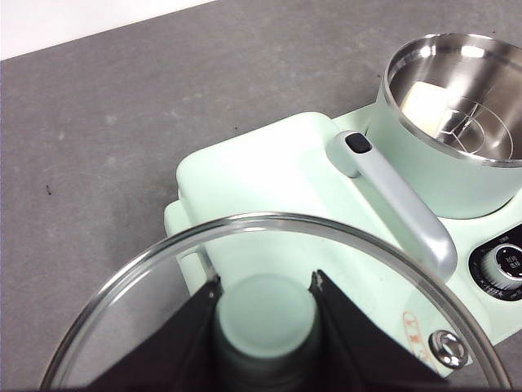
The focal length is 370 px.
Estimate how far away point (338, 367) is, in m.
0.080
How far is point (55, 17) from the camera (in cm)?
54.8
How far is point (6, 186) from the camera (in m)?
0.433
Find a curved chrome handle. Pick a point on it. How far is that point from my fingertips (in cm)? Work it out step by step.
Where the fingertips would meet: at (270, 285), depth ≈ 12.3 cm
Curved chrome handle: at (419, 232), depth ≈ 25.9 cm
Forward = object depth - fingertip depth = 25.9 - 12.3 = 13.6 cm
Right of the fingertips ≈ 10.5 cm
Down from the fingertips ≈ -0.5 cm
Straight-line distance = √(forward² + right² + down²) = √(13.6² + 10.5² + (-0.5)²) = 17.2 cm
